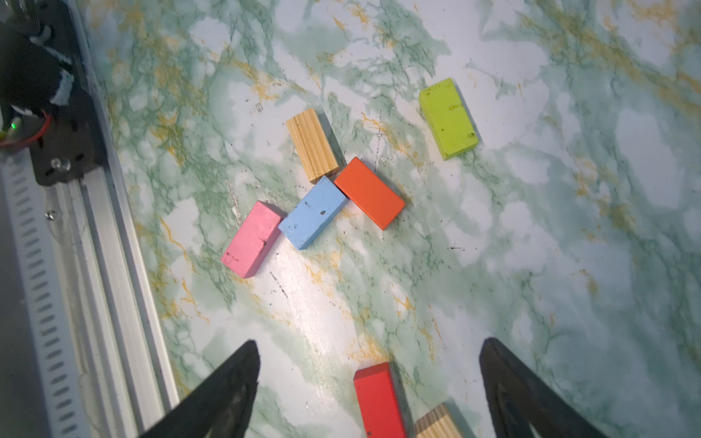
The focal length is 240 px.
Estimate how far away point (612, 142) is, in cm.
21.5
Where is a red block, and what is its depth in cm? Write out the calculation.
Location: (379, 402)
Edges: (360, 409), (397, 399)
Size in the image = sqrt((397 - 360)^2 + (409 - 399)^2) = 38 px
Actual size ≈ 3.0 cm
Distance from the camera = focal length * actual size / size in the image = 240 * 3.0 / 38 = 18.9 cm
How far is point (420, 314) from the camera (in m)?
0.213
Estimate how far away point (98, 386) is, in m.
0.231
